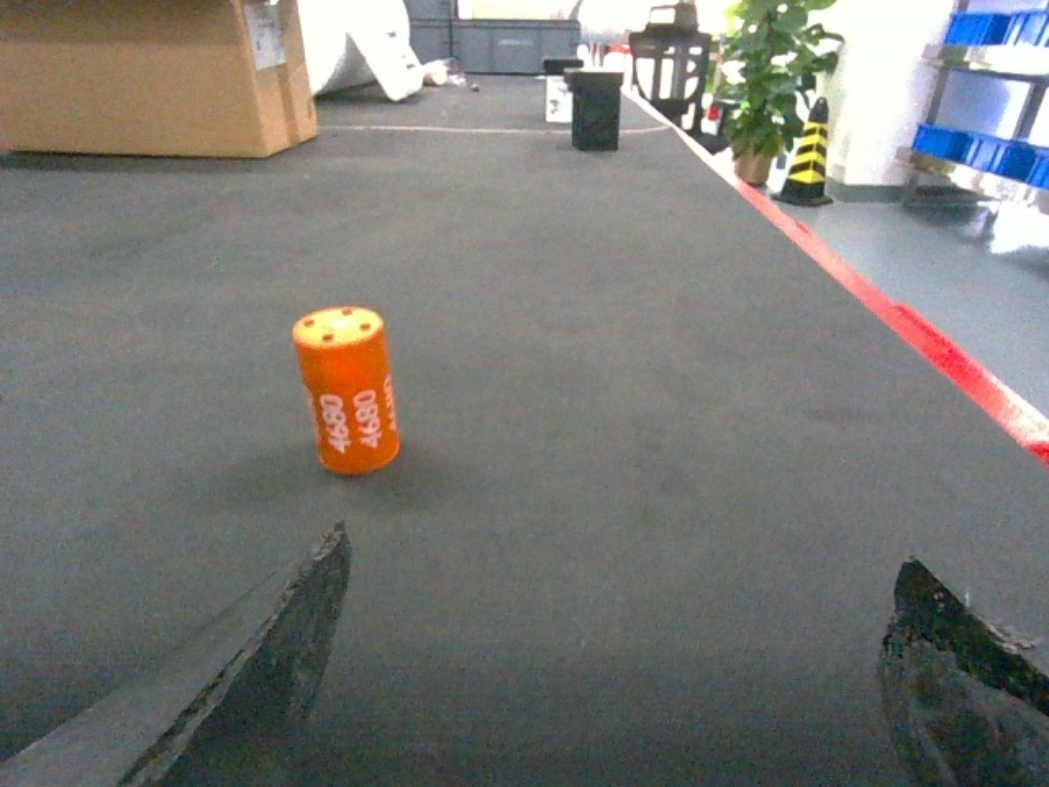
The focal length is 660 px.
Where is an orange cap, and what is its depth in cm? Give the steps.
Pixel: (348, 392)
Endpoints: (334, 307), (362, 475)
Apparent span = √((362 - 334)² + (475 - 307)²) = 170 px
Actual span ≈ 9.2 cm
Distance from the camera = focal length × actual span / apparent span = 660 × 9.2 / 170 = 35.7 cm
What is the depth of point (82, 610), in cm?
28.3
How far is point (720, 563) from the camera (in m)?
0.311
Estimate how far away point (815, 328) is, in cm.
54.3
